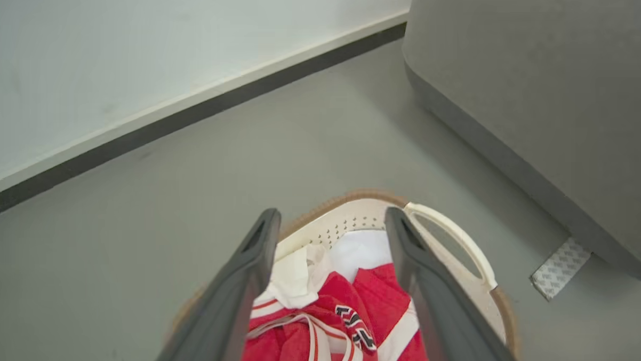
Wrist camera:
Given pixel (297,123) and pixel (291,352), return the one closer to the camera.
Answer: pixel (291,352)
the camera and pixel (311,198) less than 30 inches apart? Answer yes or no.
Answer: Yes
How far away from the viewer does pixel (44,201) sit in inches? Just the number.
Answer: 20
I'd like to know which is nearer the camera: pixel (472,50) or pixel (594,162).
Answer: pixel (594,162)
